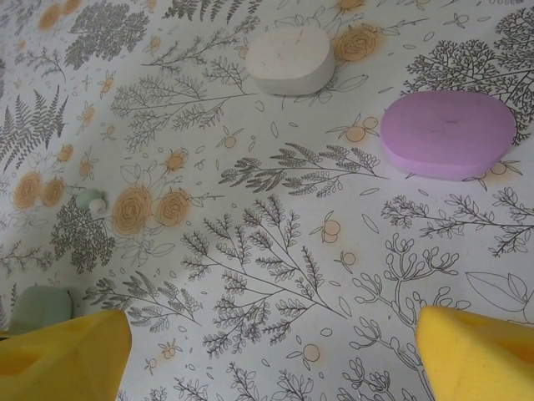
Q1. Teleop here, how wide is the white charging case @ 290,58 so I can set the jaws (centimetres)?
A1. 6.0 centimeters or so.

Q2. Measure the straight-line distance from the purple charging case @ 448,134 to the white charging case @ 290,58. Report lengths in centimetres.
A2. ~10.5 centimeters

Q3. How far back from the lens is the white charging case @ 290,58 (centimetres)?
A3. It's 20.4 centimeters away.

